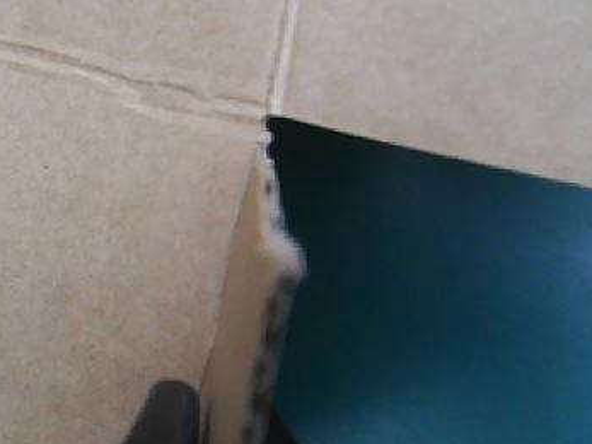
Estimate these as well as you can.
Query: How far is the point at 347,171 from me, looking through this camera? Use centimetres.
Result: About 20.5 cm.
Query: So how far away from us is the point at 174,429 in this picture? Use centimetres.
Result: Close to 10.0 cm.
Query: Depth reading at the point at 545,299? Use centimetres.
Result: The camera is 19.7 cm from the point at 545,299.
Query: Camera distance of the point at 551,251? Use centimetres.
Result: 19.6 cm, roughly.
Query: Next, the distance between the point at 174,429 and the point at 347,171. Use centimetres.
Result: Approximately 11.4 cm.
